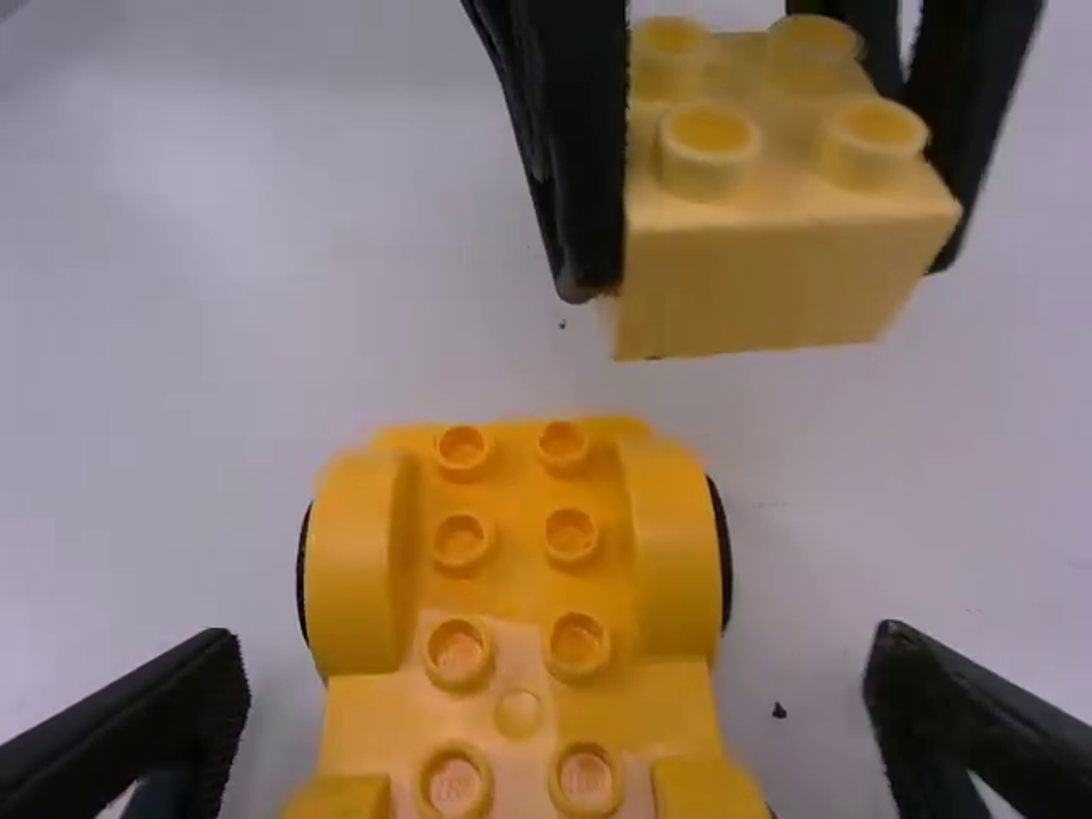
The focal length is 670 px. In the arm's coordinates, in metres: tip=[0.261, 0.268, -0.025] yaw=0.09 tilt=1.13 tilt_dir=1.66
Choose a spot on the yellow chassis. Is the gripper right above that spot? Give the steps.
Yellow chassis: pixel (512, 529)
Where the gripper would land: (552, 662)
Gap right in the picture ~ -0.006 m
Gap up in the picture ~ 0.019 m
Picture right, in the arm's axes = (cos(yaw), sin(yaw)) = (cos(0.09), sin(0.09)) = (0.996, 0.090)
Picture up, in the arm's axes = (-sin(yaw), cos(yaw)) = (-0.090, 0.996)
Move = gap right * picture right + gap up * picture up = -0.006 * (0.996, 0.090) + 0.019 * (-0.090, 0.996) = (-0.008, 0.018) m
Target = tip + move = (0.261, 0.268) + (-0.008, 0.018) = (0.253, 0.286) m
Distance to move = sqrt((-0.008)**2 + 0.018**2) = 0.01970 m
Lined up (within 0.02 m)? 0.01970 < 0.02, so yes
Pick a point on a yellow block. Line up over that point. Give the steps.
Yellow block: pixel (766, 239)
Where the gripper would land: (552, 662)
Gap right in the picture ~ 0.021 m
Gap up in the picture ~ 0.021 m
Picture right, in the arm's axes = (cos(yaw), sin(yaw)) = (cos(0.09), sin(0.09)) = (0.996, 0.090)
Picture up, in the arm's axes = (-sin(yaw), cos(yaw)) = (-0.090, 0.996)
Move = gap right * picture right + gap up * picture up = 0.021 * (0.996, 0.090) + 0.021 * (-0.090, 0.996) = (0.019, 0.023) m
Target = tip + move = (0.261, 0.268) + (0.019, 0.023) = (0.280, 0.291) m
Distance to move = sqrt(0.019**2 + 0.023**2) = 0.030 m
Lined up to begin with (within 0.02 m)? 0.030 >= 0.02, so no
